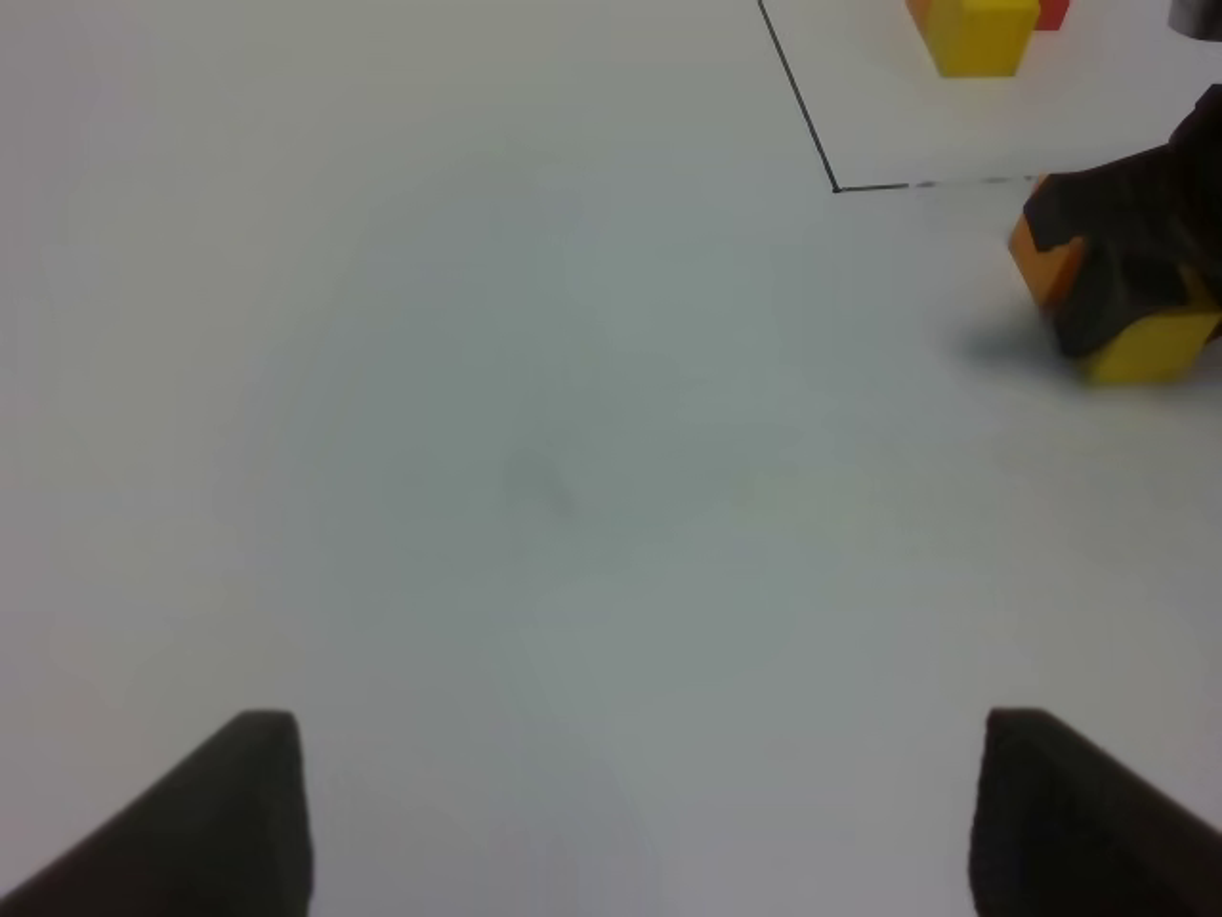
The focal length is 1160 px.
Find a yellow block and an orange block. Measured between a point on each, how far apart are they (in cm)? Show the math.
Yellow block: at (974, 37), depth: about 58.4 cm
Orange block: at (1051, 272), depth: about 49.4 cm
Gap in the image plane: about 13.1 cm
Depth gap = 58.4 - 49.4 = 9.0 cm
Total distance = sqrt(gap in the image plane^2 + depth gap^2) = sqrt(13.1^2 + 9.0^2) = 15.9 cm
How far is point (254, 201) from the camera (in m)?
0.523
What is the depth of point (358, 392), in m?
0.459
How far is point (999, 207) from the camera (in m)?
0.540
